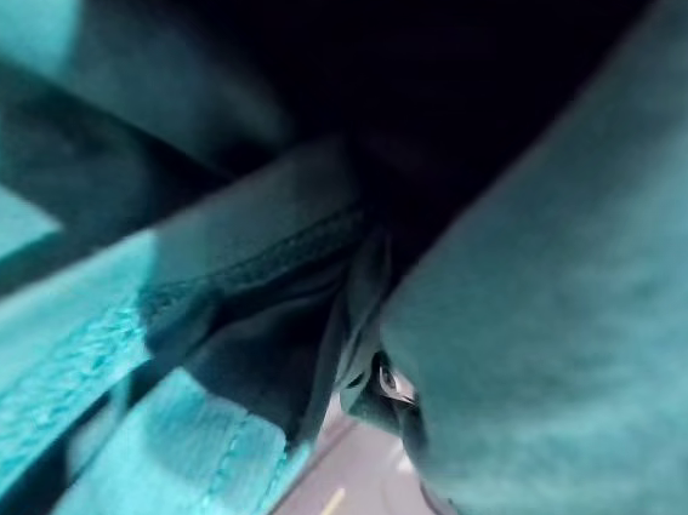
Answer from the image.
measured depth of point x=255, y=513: 0.059 m
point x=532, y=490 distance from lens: 0.052 m
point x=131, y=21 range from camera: 0.065 m
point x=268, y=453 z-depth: 0.062 m
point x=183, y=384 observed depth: 0.064 m
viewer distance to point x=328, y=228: 0.069 m
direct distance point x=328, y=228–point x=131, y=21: 0.049 m
